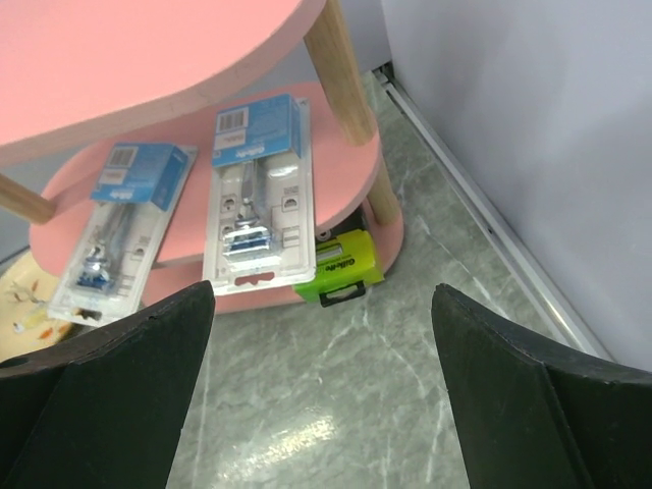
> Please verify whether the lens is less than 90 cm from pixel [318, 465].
yes
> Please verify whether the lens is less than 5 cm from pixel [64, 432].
no
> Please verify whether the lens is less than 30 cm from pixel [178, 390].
yes
